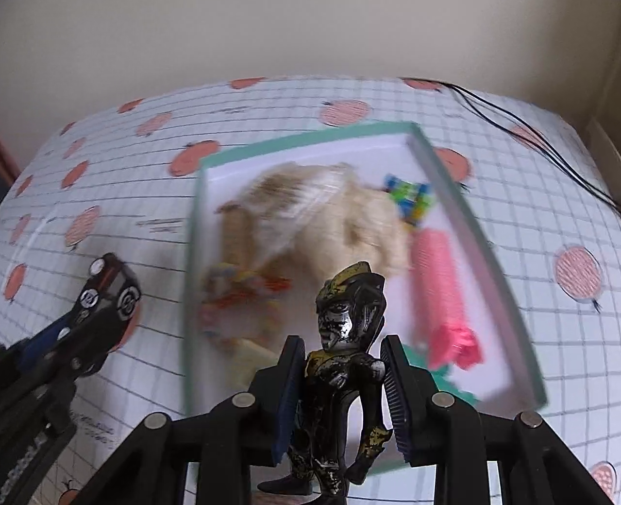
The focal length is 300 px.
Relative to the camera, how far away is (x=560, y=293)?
19.2cm

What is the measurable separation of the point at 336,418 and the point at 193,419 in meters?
0.05

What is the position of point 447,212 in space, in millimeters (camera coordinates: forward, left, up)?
(246, -122, 37)

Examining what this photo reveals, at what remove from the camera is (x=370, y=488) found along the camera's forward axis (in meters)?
0.14

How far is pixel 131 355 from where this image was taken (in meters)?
0.21

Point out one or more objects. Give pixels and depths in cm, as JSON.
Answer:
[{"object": "green tray", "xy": [450, 200], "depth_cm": 24.0}]

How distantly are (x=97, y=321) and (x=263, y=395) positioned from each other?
98 millimetres

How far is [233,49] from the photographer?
0.43 metres

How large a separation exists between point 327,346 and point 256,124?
13.20 inches

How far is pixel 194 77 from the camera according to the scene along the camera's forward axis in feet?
1.56

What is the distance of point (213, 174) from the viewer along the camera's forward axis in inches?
11.83

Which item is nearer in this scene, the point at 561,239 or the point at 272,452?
the point at 272,452

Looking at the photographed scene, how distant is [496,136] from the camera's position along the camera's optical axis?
1.012 feet

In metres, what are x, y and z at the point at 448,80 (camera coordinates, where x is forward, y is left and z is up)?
(0.404, -0.223, 0.294)

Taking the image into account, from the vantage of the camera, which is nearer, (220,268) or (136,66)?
(220,268)

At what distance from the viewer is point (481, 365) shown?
174 mm

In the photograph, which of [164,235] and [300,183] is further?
[164,235]

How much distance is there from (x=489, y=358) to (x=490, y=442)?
144 mm
